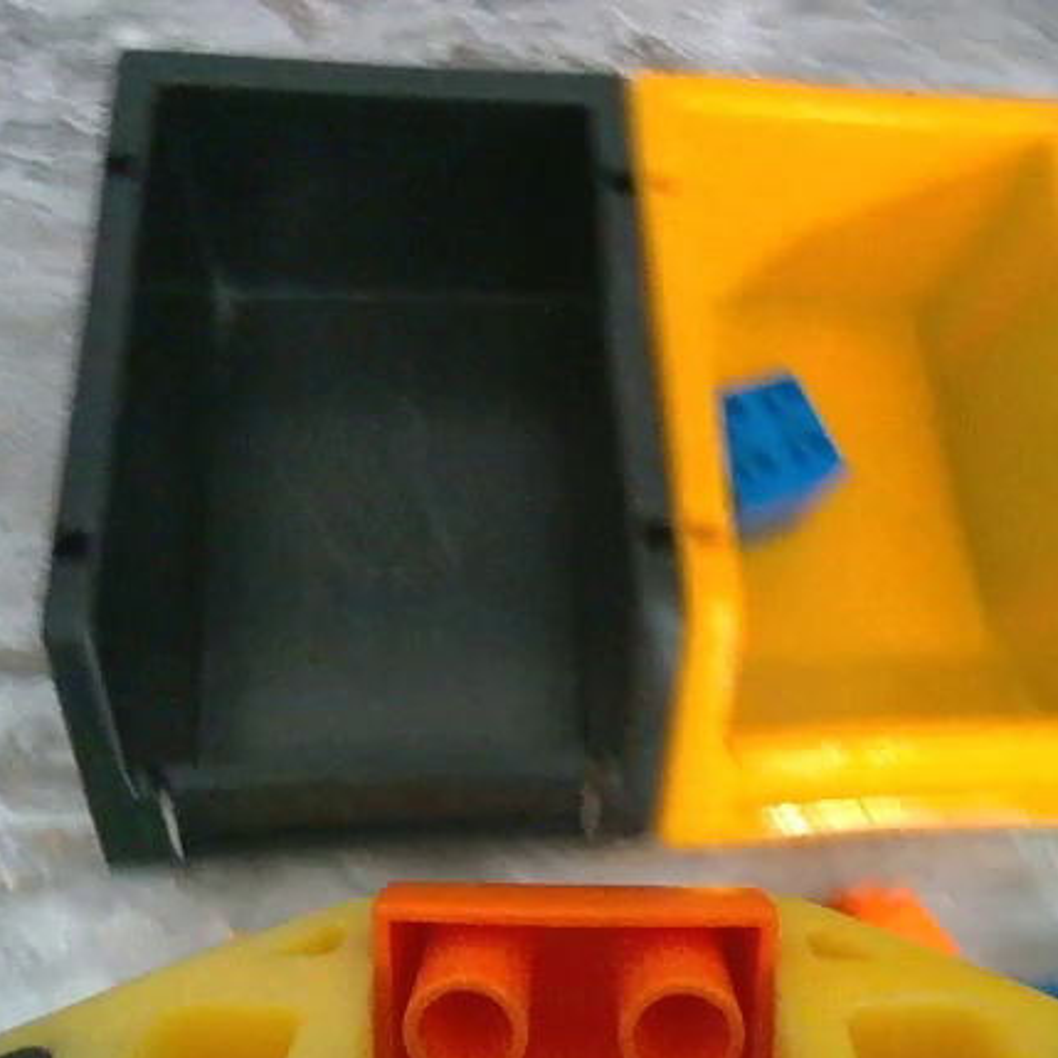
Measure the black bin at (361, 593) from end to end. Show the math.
Actual size ≈ 17.6 cm
Edge pixels: (362, 67), (362, 829)
Size in pixels = 829 − 67 = 762 px
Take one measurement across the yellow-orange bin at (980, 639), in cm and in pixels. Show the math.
Actual size ≈ 18.2 cm
Edge pixels: (926, 96), (955, 823)
Size in pixels = √((955 − 926)² + (823 − 96)²) = 728 px
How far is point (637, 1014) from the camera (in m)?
0.070
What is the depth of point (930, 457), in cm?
29.9
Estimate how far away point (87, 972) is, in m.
0.226
